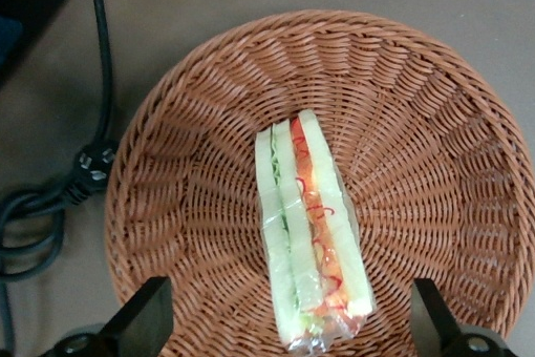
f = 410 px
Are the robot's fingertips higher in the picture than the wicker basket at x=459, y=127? No.
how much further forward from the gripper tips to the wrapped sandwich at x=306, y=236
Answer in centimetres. The approach-axis offset between the TCP and the wrapped sandwich at x=306, y=236 is 6.3 cm.
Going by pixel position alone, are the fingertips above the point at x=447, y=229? No.
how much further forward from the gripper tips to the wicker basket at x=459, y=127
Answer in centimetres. The approach-axis offset between the TCP and the wicker basket at x=459, y=127 is 13.7 cm.
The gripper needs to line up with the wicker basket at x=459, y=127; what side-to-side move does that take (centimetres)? Centering the tool tip on the wicker basket at x=459, y=127 calls for a sideways translation of 11.0 cm to the right.
